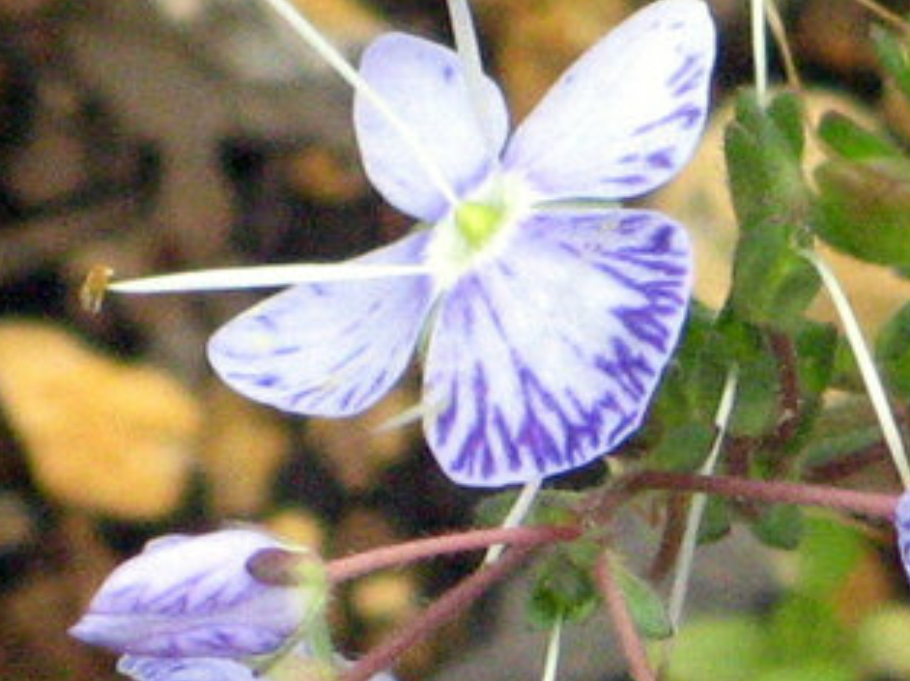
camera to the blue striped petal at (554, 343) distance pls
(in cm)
~7 cm
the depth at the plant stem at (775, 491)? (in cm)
~7 cm
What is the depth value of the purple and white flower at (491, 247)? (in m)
~0.08 m
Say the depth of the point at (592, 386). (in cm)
~7 cm
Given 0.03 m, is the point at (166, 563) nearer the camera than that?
no
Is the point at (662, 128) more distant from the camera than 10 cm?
no
